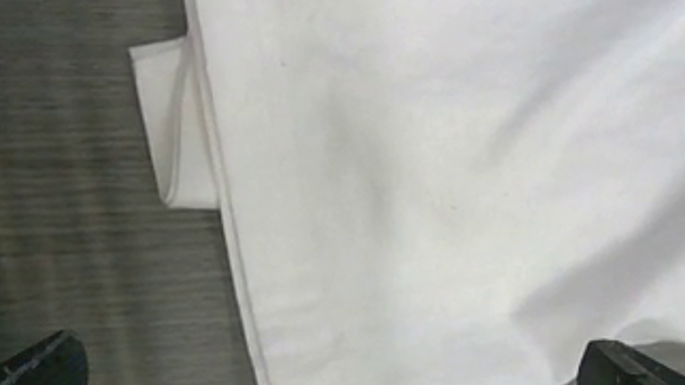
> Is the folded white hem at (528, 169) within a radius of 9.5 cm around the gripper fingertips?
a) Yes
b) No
b
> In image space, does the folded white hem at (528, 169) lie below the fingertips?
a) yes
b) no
b
